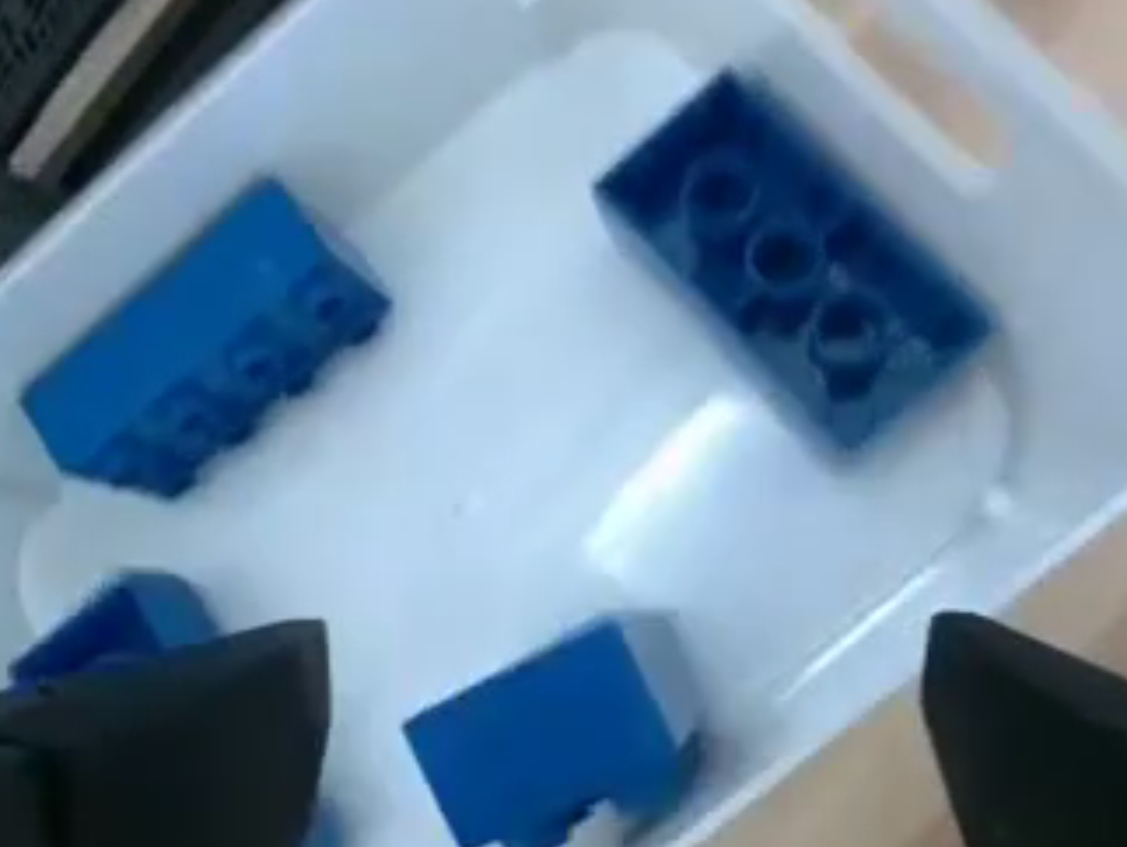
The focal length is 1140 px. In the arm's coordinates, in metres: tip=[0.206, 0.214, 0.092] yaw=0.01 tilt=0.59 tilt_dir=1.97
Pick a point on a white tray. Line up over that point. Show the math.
White tray: pixel (537, 467)
Going straight down, the gripper lands at: (715, 679)
Error right in the picture ~ -0.033 m
Error up in the picture ~ 0.039 m
Picture right, in the arm's axes = (cos(yaw), sin(yaw)) = (cos(0.01), sin(0.01)) = (1.000, 0.010)
Picture up, in the arm's axes = (-sin(yaw), cos(yaw)) = (-0.010, 1.000)
Move = error right * picture right + error up * picture up = -0.033 * (1.000, 0.010) + 0.039 * (-0.010, 1.000) = (-0.033, 0.039) m
Target = tip + move = (0.206, 0.214) + (-0.033, 0.039) = (0.173, 0.253) m
Distance to move = sqrt((-0.033)**2 + 0.039**2) = 0.051 m
Lined up before moving (within 0.02 m)? 0.051 >= 0.02, so no
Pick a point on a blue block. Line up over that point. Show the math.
Blue block: pixel (848, 316)
Going straight down, the gripper lands at: (715, 679)
Error right in the picture ~ 0.025 m
Error up in the picture ~ 0.056 m
Picture right, in the arm's axes = (cos(yaw), sin(yaw)) = (cos(0.01), sin(0.01)) = (1.000, 0.010)
Picture up, in the arm's axes = (-sin(yaw), cos(yaw)) = (-0.010, 1.000)
Move = error right * picture right + error up * picture up = 0.025 * (1.000, 0.010) + 0.056 * (-0.010, 1.000) = (0.024, 0.056) m
Target = tip + move = (0.206, 0.214) + (0.024, 0.056) = (0.230, 0.270) m
Distance to move = sqrt(0.024**2 + 0.056**2) = 0.061 m
Lined up before moving (within 0.02 m)? 0.061 >= 0.02, so no
